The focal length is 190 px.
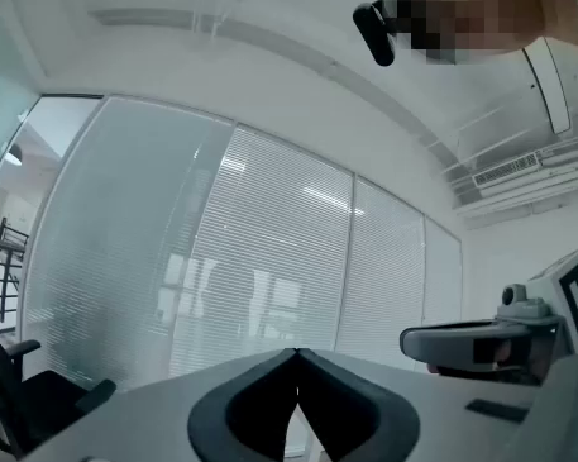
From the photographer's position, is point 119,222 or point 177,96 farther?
point 177,96

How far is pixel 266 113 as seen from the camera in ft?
4.970

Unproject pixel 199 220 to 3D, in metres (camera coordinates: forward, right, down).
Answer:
(1.132, -0.557, -0.072)

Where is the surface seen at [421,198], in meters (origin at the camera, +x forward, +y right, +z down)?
(2.103, 1.646, -0.449)

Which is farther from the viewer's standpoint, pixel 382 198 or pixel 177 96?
pixel 382 198

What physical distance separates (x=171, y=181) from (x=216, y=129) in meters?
0.530

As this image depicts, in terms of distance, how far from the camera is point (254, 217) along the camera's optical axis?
1.268m

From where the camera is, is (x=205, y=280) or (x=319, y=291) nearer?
(x=205, y=280)

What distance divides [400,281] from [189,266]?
178.2 cm

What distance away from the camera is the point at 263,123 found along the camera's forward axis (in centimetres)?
147.7

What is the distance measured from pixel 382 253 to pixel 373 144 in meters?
1.217

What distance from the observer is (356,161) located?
5.780 ft

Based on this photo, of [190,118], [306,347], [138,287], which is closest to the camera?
[138,287]

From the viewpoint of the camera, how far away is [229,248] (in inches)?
45.44

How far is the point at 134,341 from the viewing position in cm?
79.9

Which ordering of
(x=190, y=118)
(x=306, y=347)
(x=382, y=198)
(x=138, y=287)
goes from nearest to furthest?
(x=138, y=287), (x=306, y=347), (x=190, y=118), (x=382, y=198)

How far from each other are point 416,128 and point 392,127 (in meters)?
0.433

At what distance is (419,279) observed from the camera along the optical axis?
1754mm

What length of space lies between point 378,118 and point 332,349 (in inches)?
104.09

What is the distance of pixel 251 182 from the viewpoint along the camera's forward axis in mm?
1322

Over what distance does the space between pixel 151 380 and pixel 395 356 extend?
1.945 metres

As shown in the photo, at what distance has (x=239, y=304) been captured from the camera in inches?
42.72

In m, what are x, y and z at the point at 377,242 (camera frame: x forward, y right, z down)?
(1.615, 0.794, 0.090)
